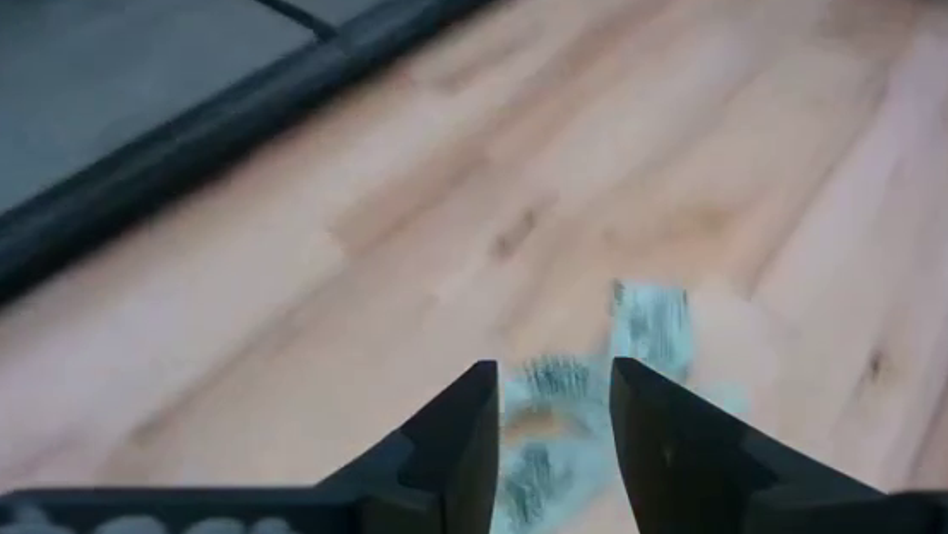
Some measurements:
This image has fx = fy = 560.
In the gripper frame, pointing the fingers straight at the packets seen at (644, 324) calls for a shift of 4.4 cm to the right and 3.6 cm down.
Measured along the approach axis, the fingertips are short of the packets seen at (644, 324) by 11.1 cm.
